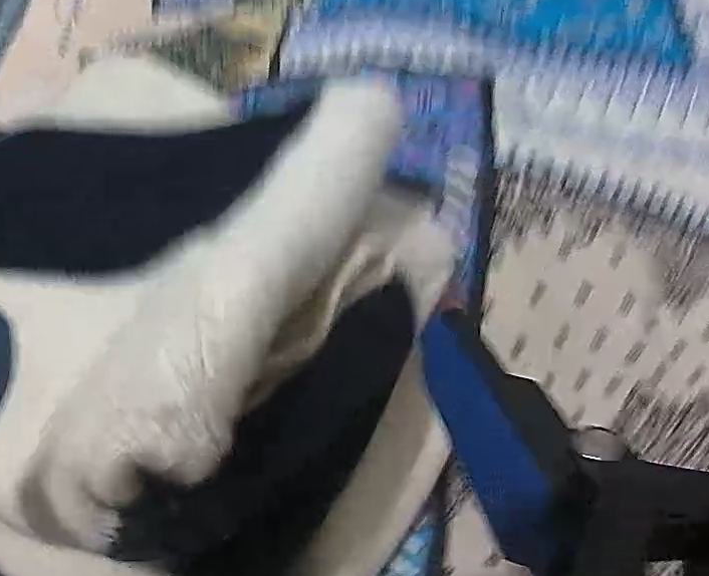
How far does the camera sit from the point at (x=534, y=131)? Reply in plain English. -> Relative to the camera, the point at (x=534, y=131) sits at a depth of 30.0 centimeters.
What depth does the camera see the point at (x=33, y=12) at? Reply in plain English. -> Seen from the camera, the point at (x=33, y=12) lies at a depth of 51.7 centimeters.
What's the z-distance of the point at (x=145, y=463) from the camera? Reply in plain English. -> Looking through the camera, the point at (x=145, y=463) is about 13.1 centimeters away.
Is the point at (x=675, y=448) set back farther from the camera than the point at (x=557, y=36)? Write 1 for yes and 0 for no. -> 0
Can you tell how far the point at (x=636, y=124) is from the camera? Reply in plain English. -> The range from the camera to the point at (x=636, y=124) is 31.8 centimeters.
In this picture, how far from the camera is the point at (x=659, y=136)? Reply in plain English. -> From where the picture was taken, the point at (x=659, y=136) is about 31.5 centimeters away.
So how far is the point at (x=636, y=124) from the point at (x=33, y=12)? Reply in plain English. -> The segment joining the point at (x=636, y=124) and the point at (x=33, y=12) has a length of 55.4 centimeters.
